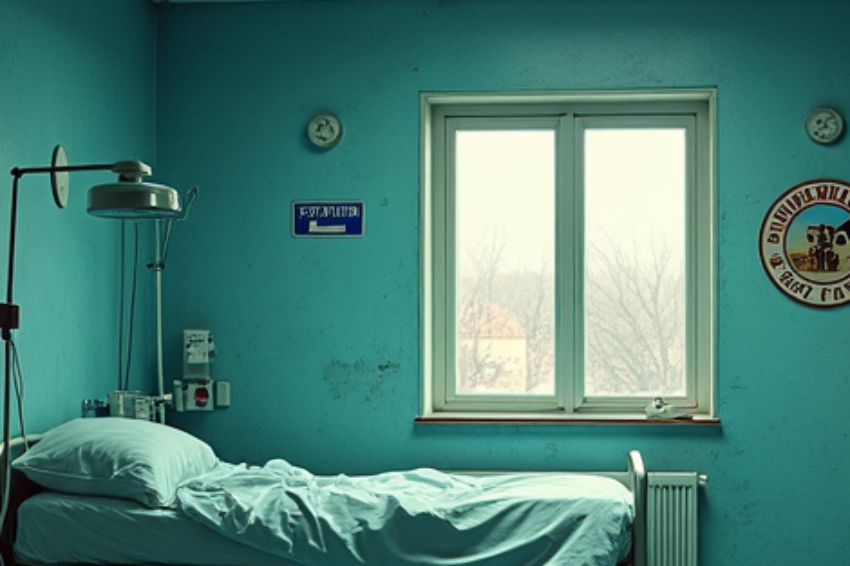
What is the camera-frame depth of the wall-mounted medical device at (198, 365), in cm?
597.3
